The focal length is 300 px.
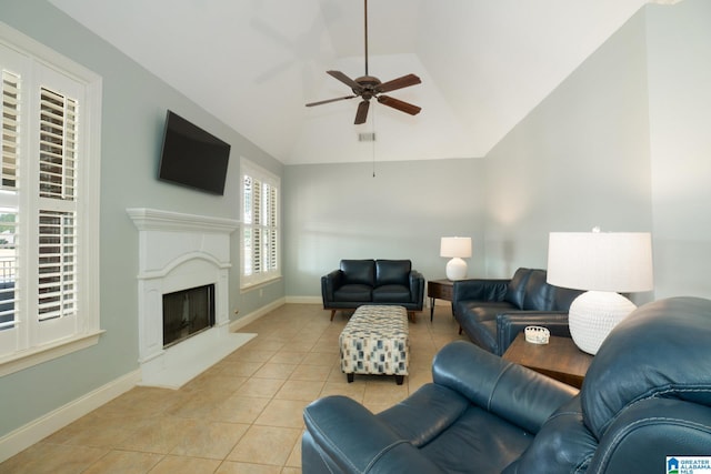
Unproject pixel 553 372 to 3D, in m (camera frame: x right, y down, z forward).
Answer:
(1.02, 0.70, 1.56)

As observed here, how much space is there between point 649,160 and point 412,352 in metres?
2.53

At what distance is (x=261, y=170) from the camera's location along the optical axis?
196 inches

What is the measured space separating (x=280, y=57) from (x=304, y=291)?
3.91 metres

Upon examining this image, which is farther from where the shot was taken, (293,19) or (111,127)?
(293,19)

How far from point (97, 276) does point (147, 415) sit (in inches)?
41.4

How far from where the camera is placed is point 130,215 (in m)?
2.46

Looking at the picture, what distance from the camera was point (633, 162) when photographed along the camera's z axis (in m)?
2.05

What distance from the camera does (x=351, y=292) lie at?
14.7ft

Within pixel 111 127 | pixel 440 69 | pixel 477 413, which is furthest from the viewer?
pixel 440 69

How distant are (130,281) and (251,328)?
200 cm

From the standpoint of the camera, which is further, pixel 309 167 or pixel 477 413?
pixel 309 167

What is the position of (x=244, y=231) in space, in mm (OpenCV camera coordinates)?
(-1639, -82, 4465)

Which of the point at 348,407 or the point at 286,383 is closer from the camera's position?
the point at 348,407

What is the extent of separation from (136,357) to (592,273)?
334cm

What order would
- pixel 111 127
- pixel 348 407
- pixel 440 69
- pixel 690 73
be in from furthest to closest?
pixel 440 69
pixel 111 127
pixel 690 73
pixel 348 407

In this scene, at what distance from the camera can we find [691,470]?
0.43m

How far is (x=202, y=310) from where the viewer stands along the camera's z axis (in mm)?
3480

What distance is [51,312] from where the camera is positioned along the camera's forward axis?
193 centimetres

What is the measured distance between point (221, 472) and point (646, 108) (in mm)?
3314

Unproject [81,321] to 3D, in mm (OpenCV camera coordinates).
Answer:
(-1912, 589, 2102)

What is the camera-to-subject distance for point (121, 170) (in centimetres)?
239

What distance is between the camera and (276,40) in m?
3.49
